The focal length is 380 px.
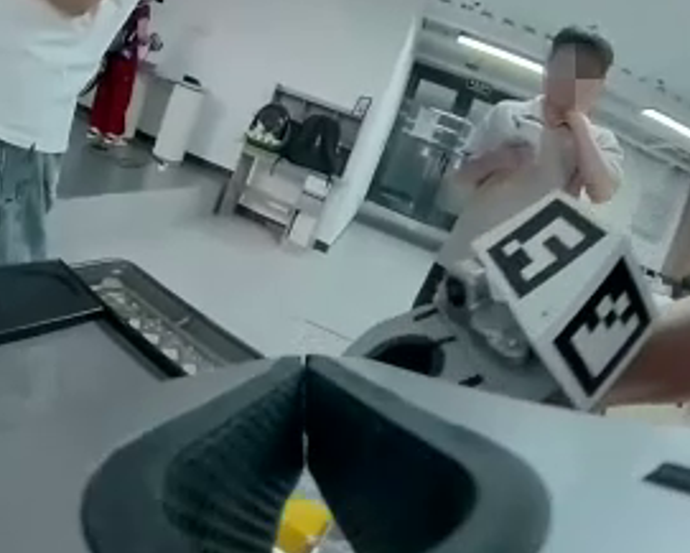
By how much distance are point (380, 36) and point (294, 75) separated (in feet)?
2.791

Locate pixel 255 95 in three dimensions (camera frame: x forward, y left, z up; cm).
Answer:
(309.3, 79.3, 159.5)

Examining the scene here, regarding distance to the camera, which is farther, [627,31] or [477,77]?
[477,77]

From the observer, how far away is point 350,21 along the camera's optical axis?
2857mm

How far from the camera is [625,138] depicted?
13.942ft

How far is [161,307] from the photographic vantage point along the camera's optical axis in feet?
1.906

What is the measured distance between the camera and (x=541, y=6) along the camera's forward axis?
2.722 m

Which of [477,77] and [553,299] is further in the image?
[477,77]

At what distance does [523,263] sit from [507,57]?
13.079ft

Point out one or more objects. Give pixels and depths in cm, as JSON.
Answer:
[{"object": "white shirt", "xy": [31, 52], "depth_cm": 40.3}]

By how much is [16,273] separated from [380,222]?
481.1 cm

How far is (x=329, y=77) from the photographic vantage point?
302.5 centimetres

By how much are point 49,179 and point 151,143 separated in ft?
10.240

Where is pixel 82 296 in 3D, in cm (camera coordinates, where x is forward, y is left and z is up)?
(37.9, 28.6, -3.6)

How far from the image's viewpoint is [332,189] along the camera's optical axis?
312.9cm

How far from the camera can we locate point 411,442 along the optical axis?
73 mm

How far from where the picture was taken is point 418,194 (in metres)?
4.915

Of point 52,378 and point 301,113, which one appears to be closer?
point 52,378
